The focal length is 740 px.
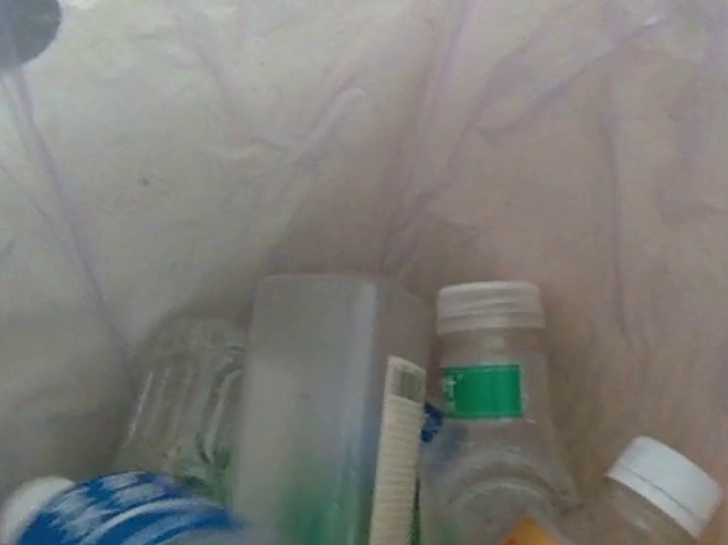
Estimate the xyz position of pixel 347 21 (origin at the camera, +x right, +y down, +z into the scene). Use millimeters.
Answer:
(-4, -72, 217)

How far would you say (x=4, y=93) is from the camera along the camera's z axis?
0.678 feet

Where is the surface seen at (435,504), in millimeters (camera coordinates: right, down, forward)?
(25, 81, 252)

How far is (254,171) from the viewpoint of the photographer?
265 millimetres

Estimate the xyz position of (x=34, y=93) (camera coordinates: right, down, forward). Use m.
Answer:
(-0.090, -0.049, 0.212)

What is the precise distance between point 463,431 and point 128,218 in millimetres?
138

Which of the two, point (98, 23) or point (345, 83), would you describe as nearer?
point (98, 23)

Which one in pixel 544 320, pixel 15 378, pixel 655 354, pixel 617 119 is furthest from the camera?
pixel 544 320

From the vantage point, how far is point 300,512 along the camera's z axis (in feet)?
0.76

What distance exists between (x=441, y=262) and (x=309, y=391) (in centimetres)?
8.0

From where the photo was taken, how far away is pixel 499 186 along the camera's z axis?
0.806 ft

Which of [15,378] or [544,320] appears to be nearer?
[15,378]

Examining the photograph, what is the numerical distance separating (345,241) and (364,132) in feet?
0.20

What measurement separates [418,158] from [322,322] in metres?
0.07

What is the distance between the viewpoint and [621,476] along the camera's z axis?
0.21m

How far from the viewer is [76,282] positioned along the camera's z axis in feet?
0.86

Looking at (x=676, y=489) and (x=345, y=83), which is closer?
(x=676, y=489)

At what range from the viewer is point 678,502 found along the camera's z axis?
20.0cm

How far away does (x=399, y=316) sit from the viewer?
0.851ft

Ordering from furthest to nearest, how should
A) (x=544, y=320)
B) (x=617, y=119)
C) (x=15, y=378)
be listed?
1. (x=544, y=320)
2. (x=15, y=378)
3. (x=617, y=119)

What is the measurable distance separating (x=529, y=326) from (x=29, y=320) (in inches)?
6.86

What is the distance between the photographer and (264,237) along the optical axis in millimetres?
294

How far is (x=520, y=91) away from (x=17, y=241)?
159 millimetres
